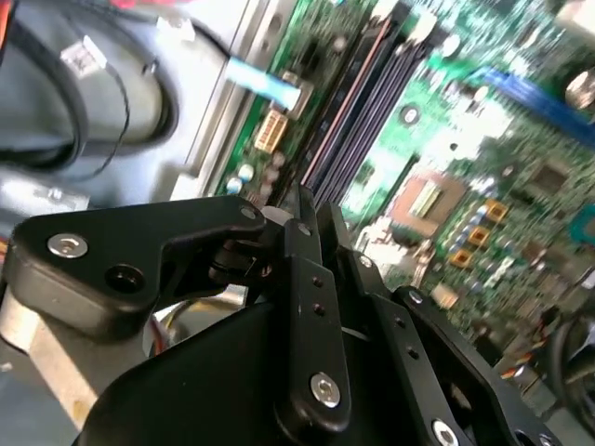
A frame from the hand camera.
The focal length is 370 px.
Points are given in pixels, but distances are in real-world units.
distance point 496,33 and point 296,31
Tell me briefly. The 3D distance between point 496,33 and point 296,31 comes to 10.5cm.
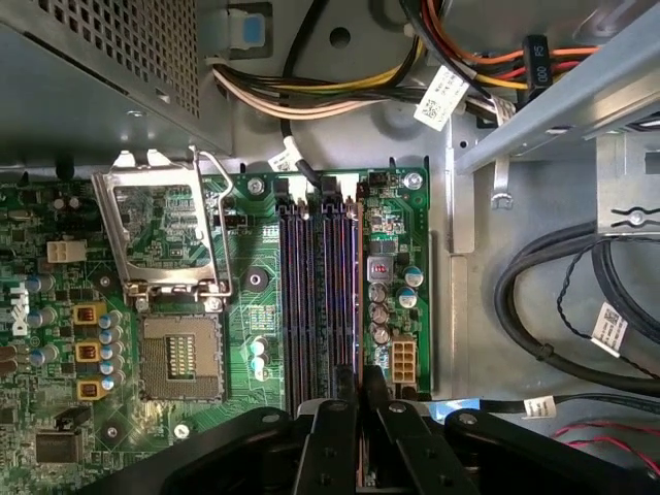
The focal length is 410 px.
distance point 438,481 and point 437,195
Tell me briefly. The 3D distance between point 438,481 and point 437,195 comes to 13.5cm.
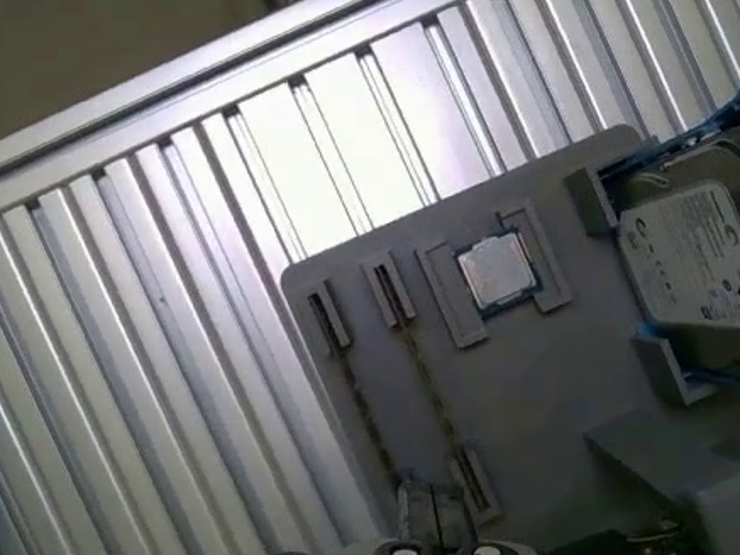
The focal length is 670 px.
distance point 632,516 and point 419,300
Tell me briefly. The 3D distance between point 632,516 and point 419,300 comes to 16.3cm.
